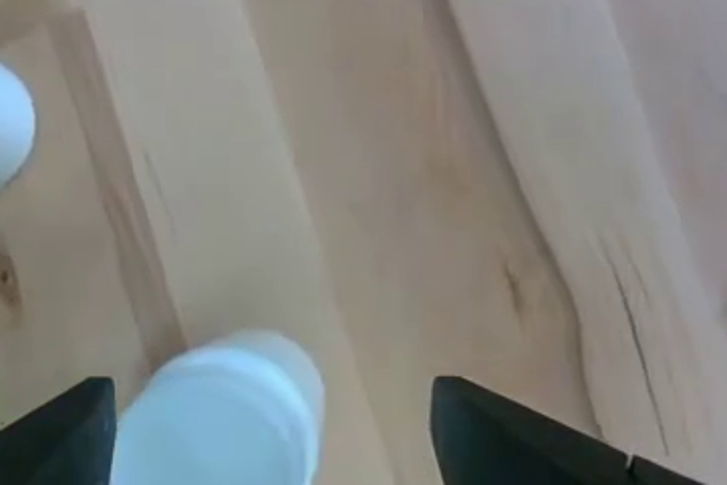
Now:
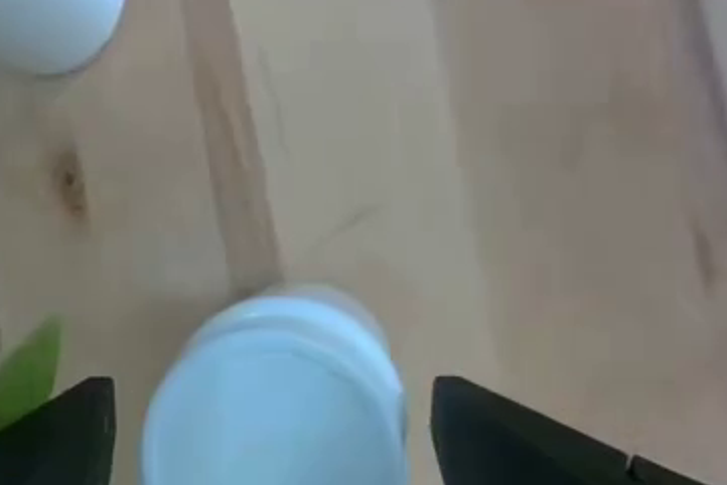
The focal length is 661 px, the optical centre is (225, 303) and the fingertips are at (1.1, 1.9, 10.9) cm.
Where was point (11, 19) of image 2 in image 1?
out of view
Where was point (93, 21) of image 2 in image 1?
[11, 150]
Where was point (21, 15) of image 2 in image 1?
out of view
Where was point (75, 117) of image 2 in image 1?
[5, 226]
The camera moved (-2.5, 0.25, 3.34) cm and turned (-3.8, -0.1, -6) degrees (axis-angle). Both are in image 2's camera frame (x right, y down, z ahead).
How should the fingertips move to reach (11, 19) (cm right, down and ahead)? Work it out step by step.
In image 1: out of view, so can't triangulate
Estimated depth ≈ 12.9 cm
Right of the camera = (x − centre x) × depth ÷ focal length = (11 − 225) × 12.9 ÷ 661 = -4.2 cm
Down from the camera = (y − centre y) × depth ÷ focal length = (19 − 303) × 12.9 ÷ 661 = -5.5 cm
From the fingertips = (right, down, depth) − fingertips = (-4.2, -5.5, 12.9) − (1.1, 1.9, 10.9) = (-5.3, -7.4, 2.0) cm
If I closed now, would that point be between the fingertips? no
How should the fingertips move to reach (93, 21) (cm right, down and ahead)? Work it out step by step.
In image 1: (11, 150)
Lens distortion: small
With the camera's turn undone = (11, 150) rotated by (3.8, 0.1, 6) degrees = (28, 81)
Disparity in x = 28 − 93 = -65 px
Pixels from centre = 28 − 225 = -197 px
Depth = (focal length × move right − pixels from centre × move ahead) ÷ disparity = (661 × (-2.5) − (-197) × 3.34) ÷ (-65) = (-1652.5 − (-657.98)) ÷ (-65) = -994.52 ÷ (-65) = 15.3 cm
Right of the camera = (x − centre x) × depth ÷ focal length = (93 − 225) × 15.3 ÷ 661 = -3.1 cm
Down from the camera = (y − centre y) × depth ÷ focal length = (21 − 303) × 15.3 ÷ 661 = -6.5 cm
From the fingertips = (right, down, depth) − fingertips = (-3.1, -6.5, 15.3) − (1.1, 1.9, 10.9) = (-4.2, -8.4, 4.4) cm
If I closed now, would that point be between the fingertips? no
